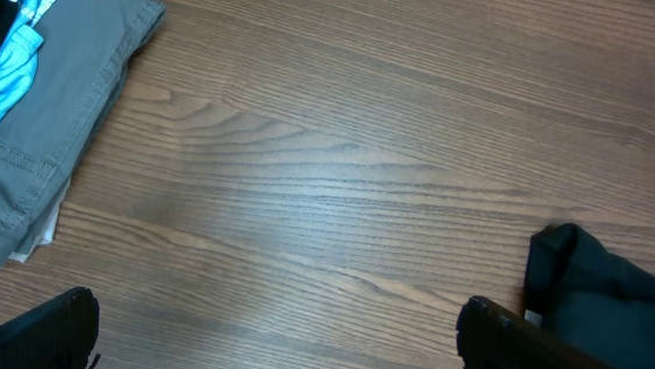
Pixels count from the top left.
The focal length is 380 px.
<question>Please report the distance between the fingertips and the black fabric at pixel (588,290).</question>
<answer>Estimated at 394 mm.</answer>
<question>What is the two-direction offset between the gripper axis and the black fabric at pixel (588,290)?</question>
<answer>You'd move 288 mm right and 180 mm down.</answer>
